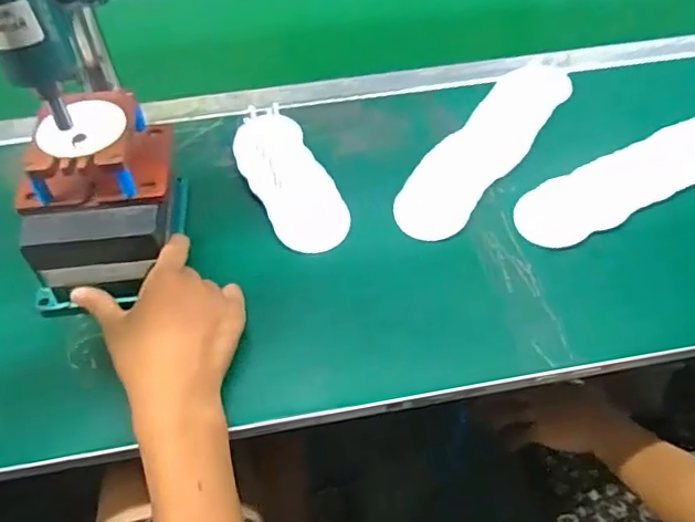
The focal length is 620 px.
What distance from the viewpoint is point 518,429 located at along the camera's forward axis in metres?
0.71

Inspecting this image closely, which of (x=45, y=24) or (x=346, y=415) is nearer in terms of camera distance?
(x=45, y=24)

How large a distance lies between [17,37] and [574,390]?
24.80 inches

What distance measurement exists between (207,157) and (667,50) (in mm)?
527

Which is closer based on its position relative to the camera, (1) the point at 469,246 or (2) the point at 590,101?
(1) the point at 469,246

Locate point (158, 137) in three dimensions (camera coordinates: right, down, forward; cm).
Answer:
(-15.5, -10.1, 51.1)

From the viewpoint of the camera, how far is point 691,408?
25.38 inches

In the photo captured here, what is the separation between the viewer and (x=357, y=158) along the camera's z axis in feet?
2.01

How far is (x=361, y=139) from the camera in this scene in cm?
62.8

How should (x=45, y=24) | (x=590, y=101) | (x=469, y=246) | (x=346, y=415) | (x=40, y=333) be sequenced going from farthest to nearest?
(x=590, y=101) > (x=469, y=246) > (x=40, y=333) > (x=346, y=415) > (x=45, y=24)

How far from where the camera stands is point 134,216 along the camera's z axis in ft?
1.54

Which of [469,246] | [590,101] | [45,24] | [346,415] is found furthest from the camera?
[590,101]

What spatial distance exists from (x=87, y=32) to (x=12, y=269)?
0.20 meters

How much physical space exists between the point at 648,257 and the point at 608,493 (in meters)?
0.26

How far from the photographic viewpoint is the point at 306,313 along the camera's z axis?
492 millimetres

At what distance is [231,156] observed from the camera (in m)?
0.60

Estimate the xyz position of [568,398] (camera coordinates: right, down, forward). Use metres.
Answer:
(0.249, 0.155, 0.702)

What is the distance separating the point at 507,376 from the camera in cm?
44.4

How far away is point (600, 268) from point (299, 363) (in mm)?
255

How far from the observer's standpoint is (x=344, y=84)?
0.68 meters

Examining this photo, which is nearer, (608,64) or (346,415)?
(346,415)

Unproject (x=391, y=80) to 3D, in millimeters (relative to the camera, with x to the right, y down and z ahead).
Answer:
(48, -197, 679)

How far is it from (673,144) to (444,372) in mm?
330
